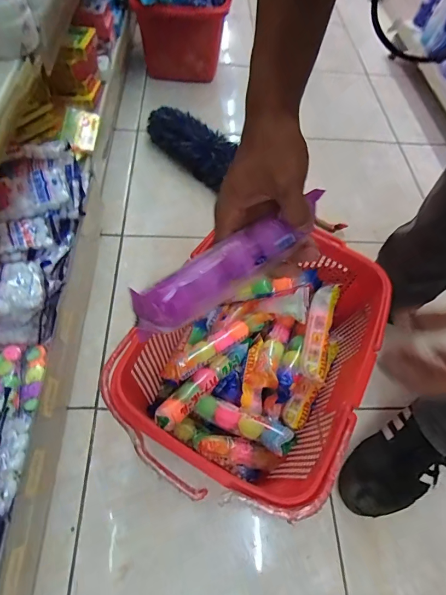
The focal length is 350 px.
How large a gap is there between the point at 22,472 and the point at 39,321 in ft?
0.66

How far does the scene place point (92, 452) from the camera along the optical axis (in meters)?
0.57

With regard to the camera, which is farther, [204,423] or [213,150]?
[213,150]

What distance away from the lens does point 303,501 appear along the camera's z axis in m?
0.38

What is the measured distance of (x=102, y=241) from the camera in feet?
2.57

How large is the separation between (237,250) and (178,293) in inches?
2.57

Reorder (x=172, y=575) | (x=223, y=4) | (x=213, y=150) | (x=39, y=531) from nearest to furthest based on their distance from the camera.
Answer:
(x=39, y=531)
(x=172, y=575)
(x=213, y=150)
(x=223, y=4)

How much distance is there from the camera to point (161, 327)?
10.22 inches

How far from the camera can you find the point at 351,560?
1.736 ft

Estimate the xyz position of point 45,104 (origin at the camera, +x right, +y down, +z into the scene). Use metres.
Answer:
(-0.384, -0.416, 0.727)

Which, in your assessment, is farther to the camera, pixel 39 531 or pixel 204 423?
pixel 204 423

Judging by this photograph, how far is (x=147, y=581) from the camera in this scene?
49.9 centimetres

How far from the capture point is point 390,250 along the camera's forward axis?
0.64 meters

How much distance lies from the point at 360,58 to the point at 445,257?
42.95 inches

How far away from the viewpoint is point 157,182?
35.05 inches

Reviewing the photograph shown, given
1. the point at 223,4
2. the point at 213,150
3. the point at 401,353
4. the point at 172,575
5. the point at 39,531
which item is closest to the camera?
the point at 401,353

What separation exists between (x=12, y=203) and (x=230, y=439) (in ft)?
1.67

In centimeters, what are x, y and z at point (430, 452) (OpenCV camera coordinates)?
(32.3, 24.2, 55.6)

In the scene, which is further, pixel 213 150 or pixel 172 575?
pixel 213 150

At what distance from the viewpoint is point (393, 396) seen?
26.01 inches

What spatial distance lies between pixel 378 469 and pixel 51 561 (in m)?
0.51

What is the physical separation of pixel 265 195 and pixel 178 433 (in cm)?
43.7

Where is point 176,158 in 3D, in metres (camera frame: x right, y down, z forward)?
(-0.123, -0.364, 0.898)
